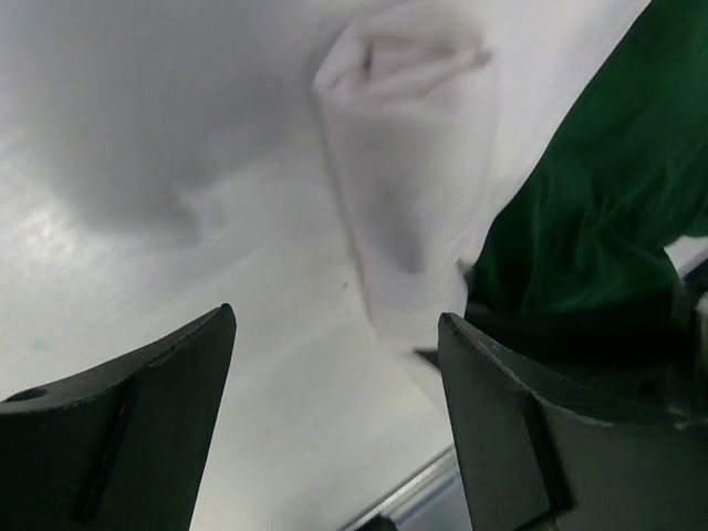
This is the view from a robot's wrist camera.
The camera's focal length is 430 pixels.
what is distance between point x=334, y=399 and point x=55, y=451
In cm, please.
22.8 centimeters
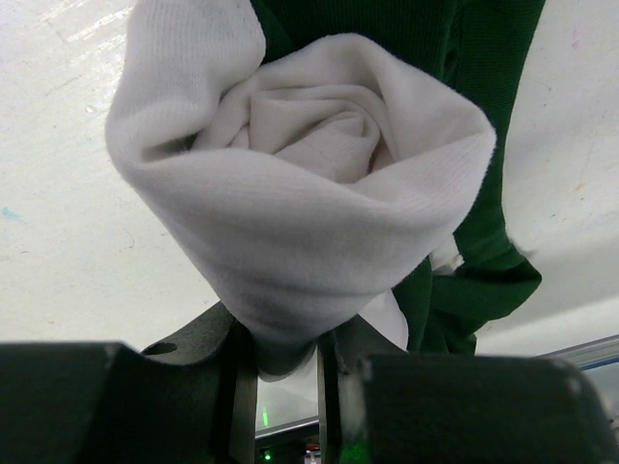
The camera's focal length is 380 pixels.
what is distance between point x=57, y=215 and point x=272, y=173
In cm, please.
11.0 centimeters
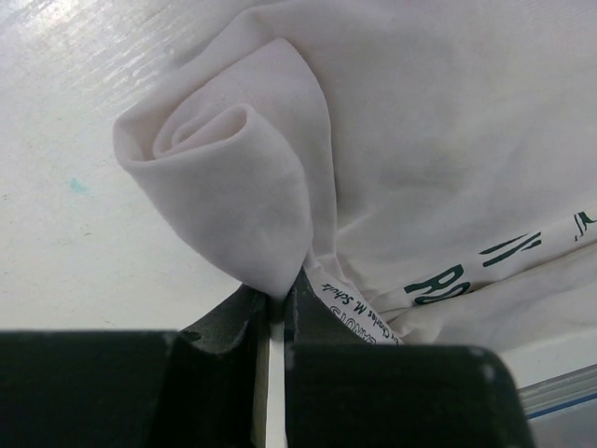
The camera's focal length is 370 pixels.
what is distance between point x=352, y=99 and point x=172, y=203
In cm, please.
6.3 centimeters
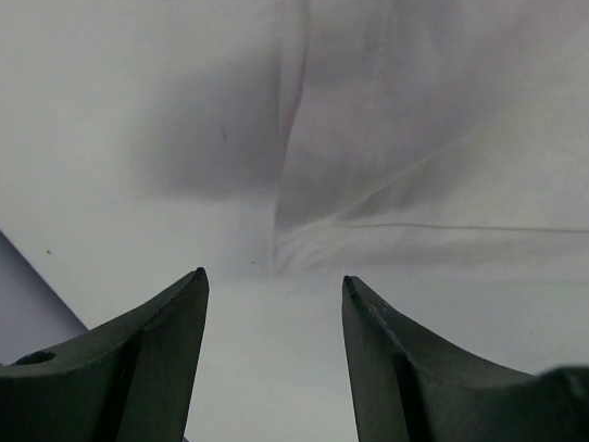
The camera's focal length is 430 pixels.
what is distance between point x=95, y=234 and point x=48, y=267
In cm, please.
3.7 centimeters
